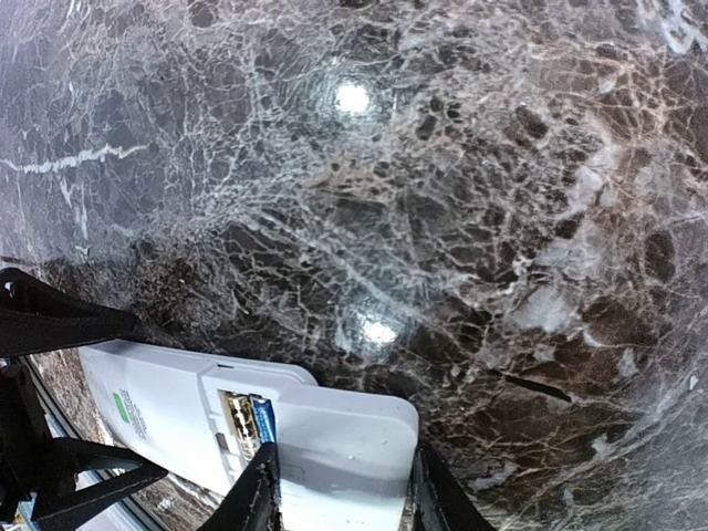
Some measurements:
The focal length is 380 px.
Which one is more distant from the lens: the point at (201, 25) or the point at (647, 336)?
point at (201, 25)
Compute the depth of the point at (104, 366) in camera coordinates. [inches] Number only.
5.4
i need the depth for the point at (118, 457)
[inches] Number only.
6.2
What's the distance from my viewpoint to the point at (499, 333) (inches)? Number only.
3.1
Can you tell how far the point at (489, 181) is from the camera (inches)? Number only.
2.9
